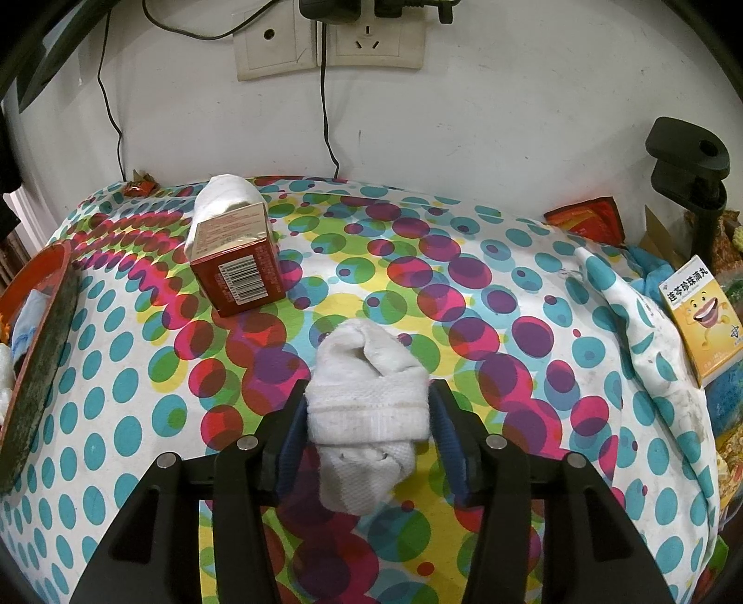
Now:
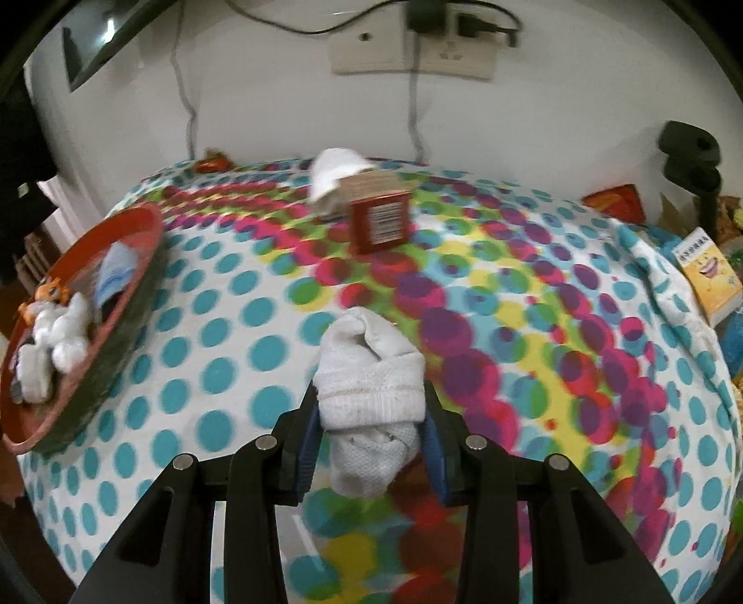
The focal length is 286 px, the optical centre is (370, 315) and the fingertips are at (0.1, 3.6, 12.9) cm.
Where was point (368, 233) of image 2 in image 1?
[225, 294]
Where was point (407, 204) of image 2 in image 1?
[280, 248]
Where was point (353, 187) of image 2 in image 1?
[207, 236]
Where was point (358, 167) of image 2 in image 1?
[232, 203]
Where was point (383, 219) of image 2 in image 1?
[239, 277]
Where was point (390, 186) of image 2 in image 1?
[249, 230]
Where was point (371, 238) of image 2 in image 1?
[231, 299]
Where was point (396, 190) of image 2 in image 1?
[251, 238]
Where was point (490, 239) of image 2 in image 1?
[396, 287]
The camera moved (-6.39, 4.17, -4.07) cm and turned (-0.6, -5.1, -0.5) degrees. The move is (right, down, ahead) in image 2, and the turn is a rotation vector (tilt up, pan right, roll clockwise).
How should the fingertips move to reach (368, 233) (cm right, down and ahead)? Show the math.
In image 1: (225, 294)
Lens distortion: too large to triangulate
Estimated depth ≈ 18.9 cm
Right of the camera = (x - centre x) × depth / focal length = (368 - 370) × 18.9 / 286 = -0.1 cm
Down from the camera = (y - centre y) × depth / focal length = (233 - 315) × 18.9 / 286 = -5.4 cm
From the fingertips = (right, down, depth) - fingertips = (-0.1, -5.4, 18.9) - (0.1, 3.6, 12.9) = (-0.2, -9.0, 6.0) cm
Is that point where the fingertips would close? no
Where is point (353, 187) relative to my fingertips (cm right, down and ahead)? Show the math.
In image 1: (207, 236)
Lens distortion: too large to triangulate
Estimated depth ≈ 17.9 cm
Right of the camera ≈ -1.2 cm
Down from the camera ≈ -8.6 cm
From the fingertips = (right, down, depth) - fingertips = (-1.2, -8.6, 17.9) - (0.1, 3.6, 12.9) = (-1.3, -12.2, 5.0) cm
Is that point where the fingertips would close? no
